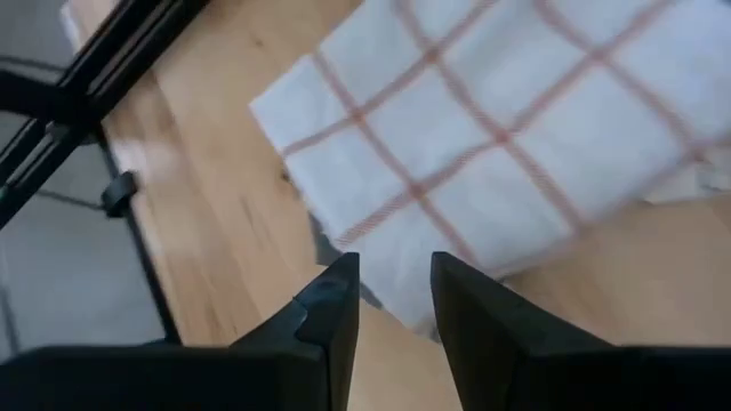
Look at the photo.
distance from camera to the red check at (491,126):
19.7 centimeters
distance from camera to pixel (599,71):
17.8 centimeters
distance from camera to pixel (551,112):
18.6 centimeters
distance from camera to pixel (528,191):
18.5 centimeters
